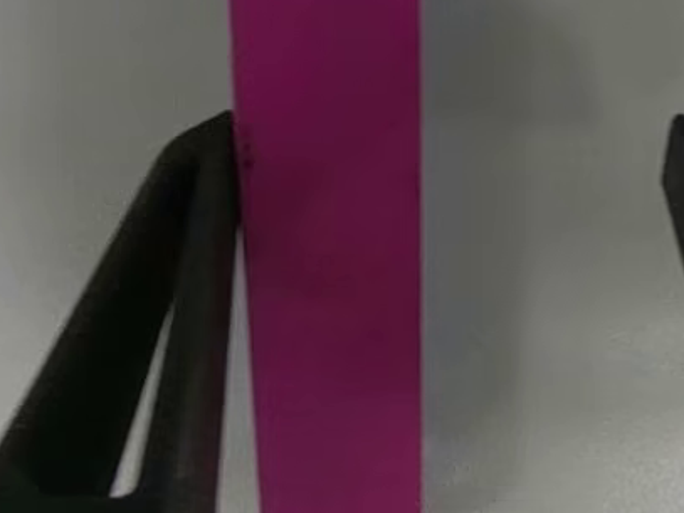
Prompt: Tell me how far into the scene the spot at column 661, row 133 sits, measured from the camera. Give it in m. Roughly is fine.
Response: 0.13m

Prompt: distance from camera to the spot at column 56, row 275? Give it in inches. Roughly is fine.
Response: 6in

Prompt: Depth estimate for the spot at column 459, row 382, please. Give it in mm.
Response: 148mm

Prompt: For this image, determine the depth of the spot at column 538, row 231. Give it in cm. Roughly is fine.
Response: 14cm

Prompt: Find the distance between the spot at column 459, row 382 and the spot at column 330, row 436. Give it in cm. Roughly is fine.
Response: 3cm

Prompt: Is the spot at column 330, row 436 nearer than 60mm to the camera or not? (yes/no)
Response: No

